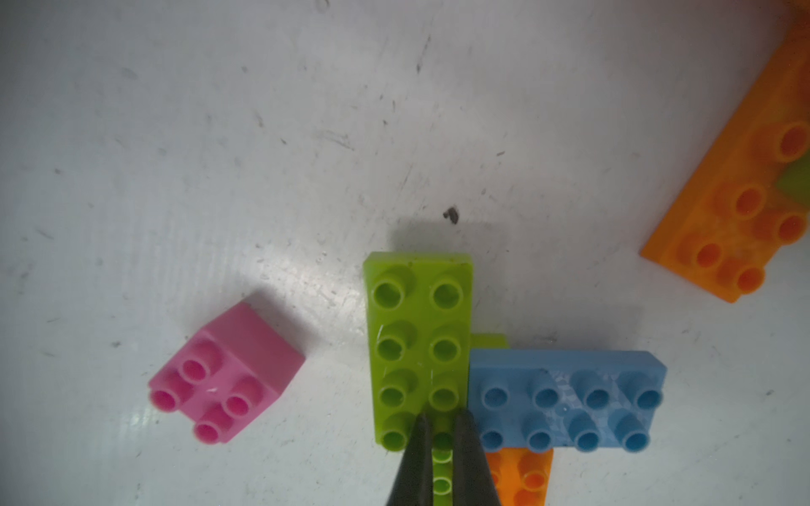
- Grasp planning: width of the blue brick at <566, 399>?
- about 3.1 cm
- How long is the blue brick at <566, 399> please?
- about 6.1 cm
- The blue brick at <566, 399> and the lime brick at <418, 345>: distance?
- about 5.0 cm
- Need depth of the lime brick at <418, 345> from the camera.
- about 8.2 cm
